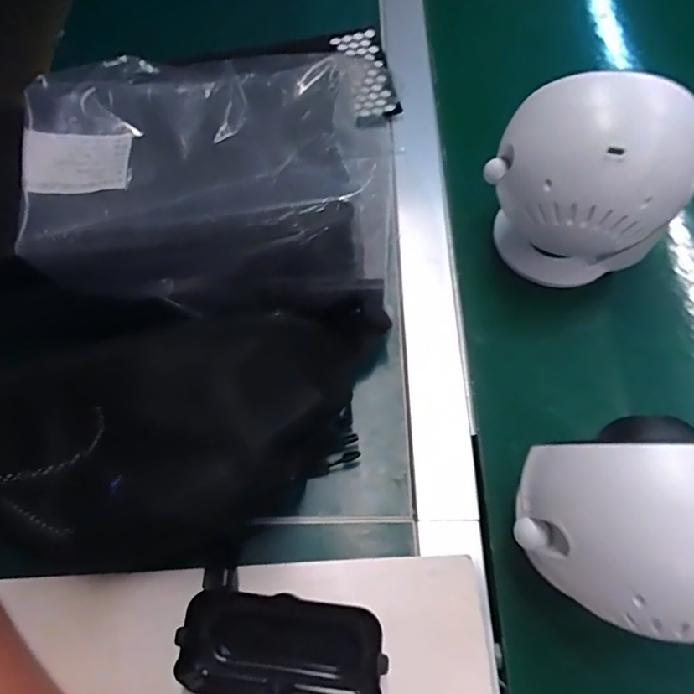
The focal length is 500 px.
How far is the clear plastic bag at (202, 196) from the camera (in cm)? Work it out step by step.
Endpoints: (21, 180), (393, 180)
Physical span ≈ 25.1 cm
Span in pixels = 393 - 21 = 372 px
Distance from the camera = focal length * physical span / span in pixels = 500 * 25.1 / 372 = 33.7 cm
